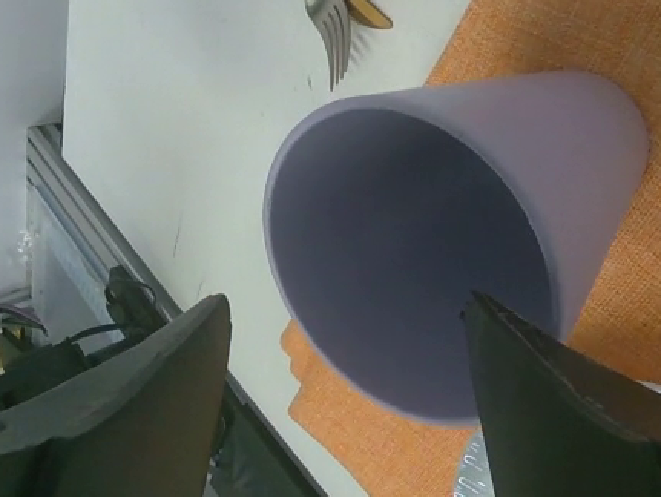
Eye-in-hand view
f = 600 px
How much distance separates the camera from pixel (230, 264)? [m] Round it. 0.45 m from the camera.
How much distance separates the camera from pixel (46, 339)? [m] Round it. 0.83 m from the camera.
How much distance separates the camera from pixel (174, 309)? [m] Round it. 0.55 m from the camera.
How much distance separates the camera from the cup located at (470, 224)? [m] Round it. 0.22 m from the camera.
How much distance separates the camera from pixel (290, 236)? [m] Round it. 0.18 m from the camera.
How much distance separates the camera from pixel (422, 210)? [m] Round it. 0.22 m from the camera.
